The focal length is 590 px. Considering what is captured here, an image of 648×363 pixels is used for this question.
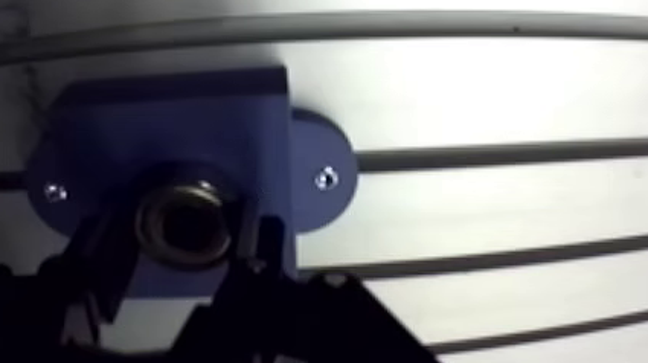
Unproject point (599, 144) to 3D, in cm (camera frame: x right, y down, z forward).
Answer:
(11.3, -1.4, 21.9)

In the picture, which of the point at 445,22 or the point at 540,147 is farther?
the point at 540,147

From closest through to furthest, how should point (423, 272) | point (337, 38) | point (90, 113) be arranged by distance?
point (90, 113) < point (337, 38) < point (423, 272)

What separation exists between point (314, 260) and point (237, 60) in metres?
0.09

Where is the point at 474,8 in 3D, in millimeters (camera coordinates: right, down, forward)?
(51, -57, 184)

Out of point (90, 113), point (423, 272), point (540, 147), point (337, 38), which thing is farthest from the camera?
point (423, 272)

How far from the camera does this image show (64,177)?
0.18m

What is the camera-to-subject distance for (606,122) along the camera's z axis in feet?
0.69

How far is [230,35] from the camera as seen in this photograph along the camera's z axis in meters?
0.19

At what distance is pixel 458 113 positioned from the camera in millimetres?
202

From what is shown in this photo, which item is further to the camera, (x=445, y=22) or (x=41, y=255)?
(x=41, y=255)

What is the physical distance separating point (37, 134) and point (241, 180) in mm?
80

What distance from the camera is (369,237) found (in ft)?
0.74

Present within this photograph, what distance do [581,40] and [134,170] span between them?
160 mm

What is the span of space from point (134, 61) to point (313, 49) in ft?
0.19

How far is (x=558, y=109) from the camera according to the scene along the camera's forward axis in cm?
20.5

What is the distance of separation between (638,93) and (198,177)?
168 millimetres

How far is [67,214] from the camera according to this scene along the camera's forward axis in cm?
19.7

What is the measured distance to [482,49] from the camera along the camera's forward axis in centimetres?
19.1

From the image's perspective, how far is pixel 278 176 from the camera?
179mm

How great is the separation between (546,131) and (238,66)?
0.12m

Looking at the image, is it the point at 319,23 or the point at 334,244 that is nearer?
the point at 319,23

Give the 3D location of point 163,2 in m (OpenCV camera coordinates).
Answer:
(-0.050, -0.057, 0.174)
